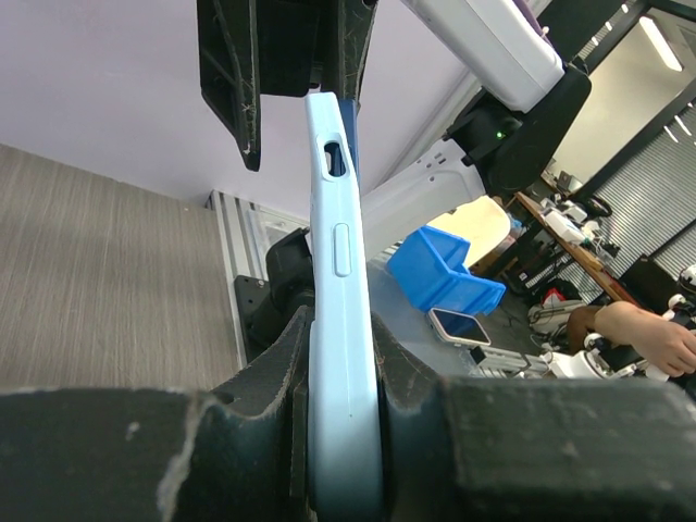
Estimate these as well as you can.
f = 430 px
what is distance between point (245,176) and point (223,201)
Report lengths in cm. About 5.8 cm.
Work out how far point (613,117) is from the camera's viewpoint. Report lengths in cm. About 397.3 cm.
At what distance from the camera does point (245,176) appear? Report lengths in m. About 0.746 m.
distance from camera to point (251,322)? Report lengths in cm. About 54.3 cm.
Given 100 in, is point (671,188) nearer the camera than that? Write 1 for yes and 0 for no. 0
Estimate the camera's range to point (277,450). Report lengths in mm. About 50 mm.
